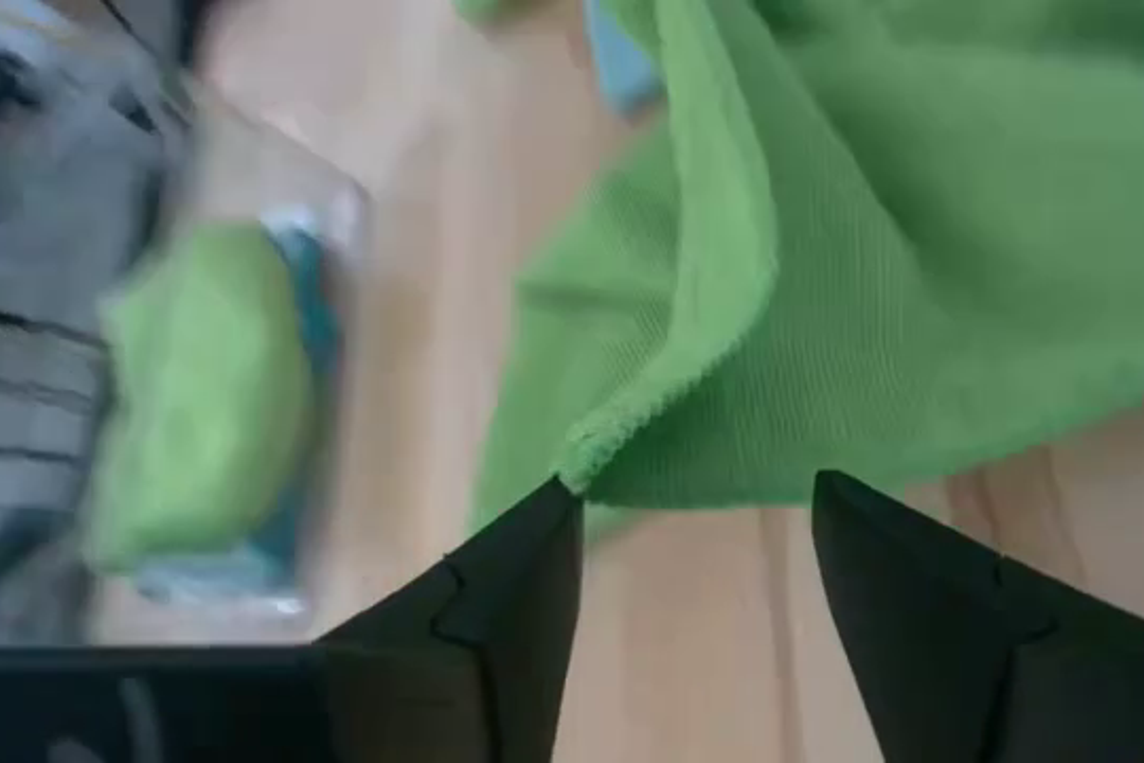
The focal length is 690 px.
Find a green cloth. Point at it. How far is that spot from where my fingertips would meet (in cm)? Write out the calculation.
Where the fingertips would meet: at (702, 507), depth ≈ 11.0 cm
Green cloth: at (212, 416), depth ≈ 29.5 cm
Forward = object depth - fingertip depth = 29.5 - 11.0 = 18.5 cm
Right of the fingertips ≈ -19.5 cm
Down from the fingertips ≈ -0.7 cm
Straight-line distance = √(forward² + right² + down²) = √(18.5² + (-19.5)² + (-0.7)²) = 26.9 cm
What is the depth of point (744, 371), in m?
0.152
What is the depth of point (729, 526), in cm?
18.8
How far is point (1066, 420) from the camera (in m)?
0.140
